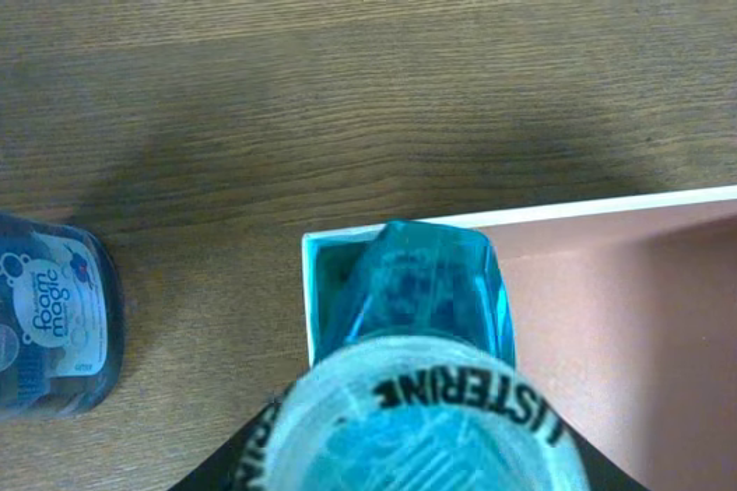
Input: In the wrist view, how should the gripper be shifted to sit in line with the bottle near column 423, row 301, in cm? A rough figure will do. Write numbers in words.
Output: Right by zero centimetres / up by three centimetres.
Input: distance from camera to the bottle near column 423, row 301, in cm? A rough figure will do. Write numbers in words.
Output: Eight centimetres.
